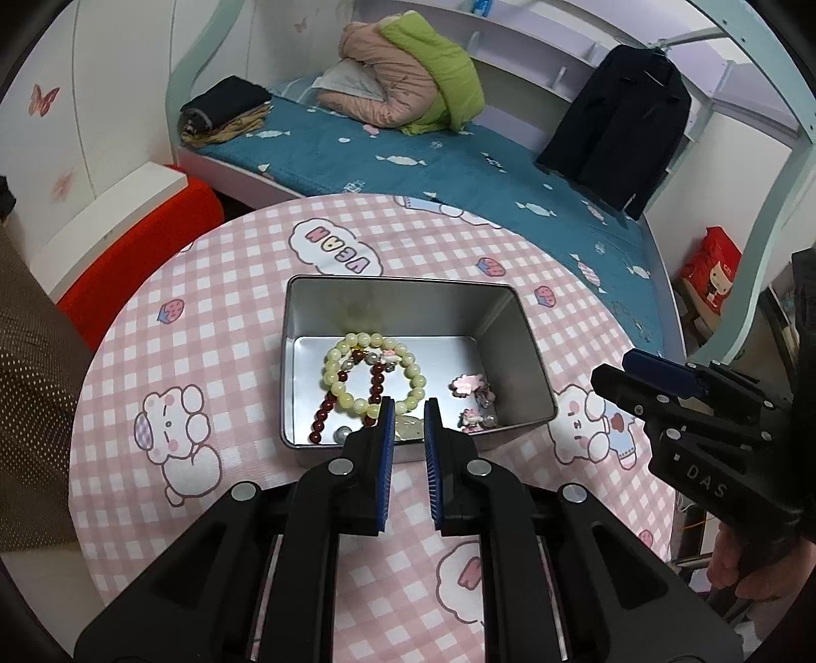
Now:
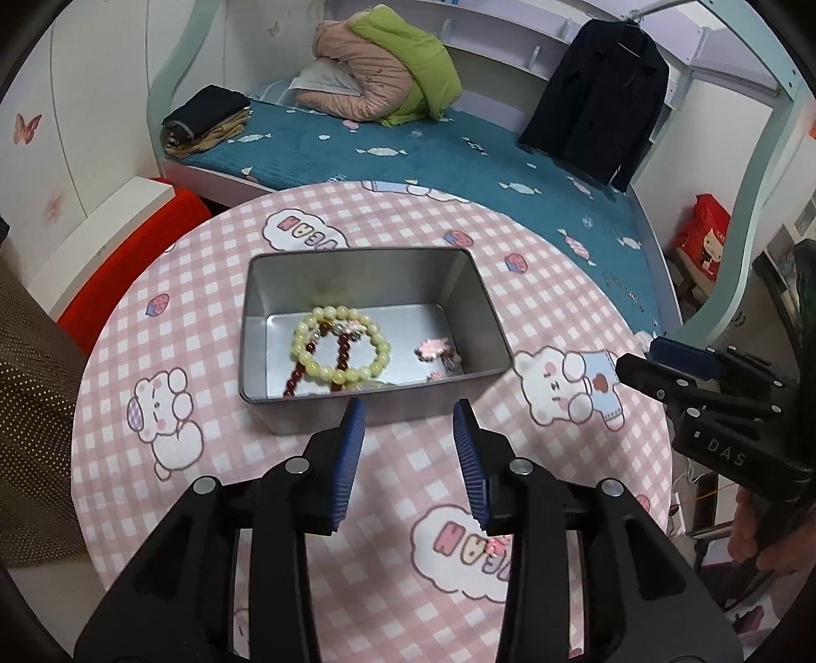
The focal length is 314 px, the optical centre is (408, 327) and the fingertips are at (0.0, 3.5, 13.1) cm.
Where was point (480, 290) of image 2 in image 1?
[526, 334]
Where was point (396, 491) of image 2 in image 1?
[425, 528]
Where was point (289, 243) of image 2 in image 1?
[318, 256]
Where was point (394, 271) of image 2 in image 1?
[434, 302]
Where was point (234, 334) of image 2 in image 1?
[257, 353]
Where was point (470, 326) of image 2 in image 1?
[505, 364]
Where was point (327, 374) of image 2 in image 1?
[361, 407]
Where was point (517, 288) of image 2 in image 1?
[546, 323]
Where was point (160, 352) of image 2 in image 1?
[173, 364]
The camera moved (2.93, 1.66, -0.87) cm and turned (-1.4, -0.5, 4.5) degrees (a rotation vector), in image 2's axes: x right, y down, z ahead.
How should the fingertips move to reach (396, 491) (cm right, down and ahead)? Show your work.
Same point in image 1: (425, 528)
Lens distortion: too large to triangulate
Depth ~ 17.8 cm
Right of the camera ~ -0.8 cm
Down from the camera ~ 10.3 cm
Offset = (right, down, depth) - fingertips = (-0.8, 10.3, 17.8) - (0.0, 3.5, 13.1) = (-0.8, 6.8, 4.7) cm
Would the fingertips close on that exact spot? no
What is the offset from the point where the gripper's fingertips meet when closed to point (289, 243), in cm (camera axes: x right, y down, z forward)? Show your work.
Same point in image 1: (318, 256)
Lens distortion: too large to triangulate
Depth ~ 27.1 cm
Right of the camera ~ -11.1 cm
Down from the camera ~ -7.9 cm
Offset = (right, down, depth) - fingertips = (-11.1, -7.9, 27.1) - (0.0, 3.5, 13.1) = (-11.1, -11.4, 14.0) cm
Would the fingertips close on that exact spot? no
